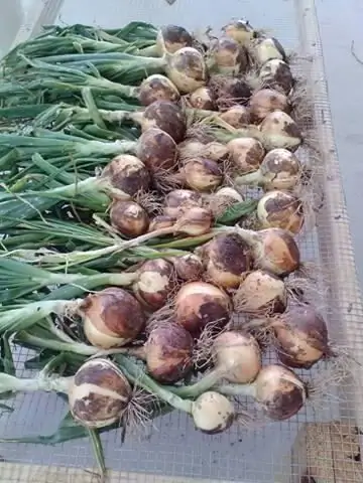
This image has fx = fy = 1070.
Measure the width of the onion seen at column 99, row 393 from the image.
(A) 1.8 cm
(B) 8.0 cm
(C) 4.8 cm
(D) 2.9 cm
B
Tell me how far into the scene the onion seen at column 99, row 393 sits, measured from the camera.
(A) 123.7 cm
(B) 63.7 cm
A
